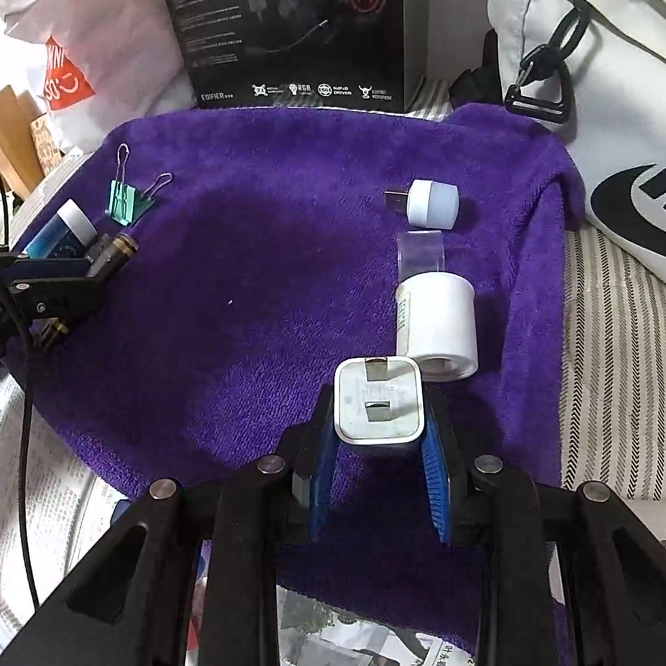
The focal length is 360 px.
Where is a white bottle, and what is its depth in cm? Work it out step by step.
Pixel: (437, 326)
Opposite edges: (397, 328), (475, 325)
Apparent size = √((475 - 397)² + (328 - 325)²) = 78 px
Real size ≈ 2.7 cm
Distance from the camera = focal length × real size / apparent size = 360 × 2.7 / 78 = 12.5 cm
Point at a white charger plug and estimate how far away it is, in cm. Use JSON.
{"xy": [379, 401], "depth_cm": 10.4}
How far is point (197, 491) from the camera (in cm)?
7.1
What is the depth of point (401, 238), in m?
0.14
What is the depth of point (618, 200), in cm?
14.1
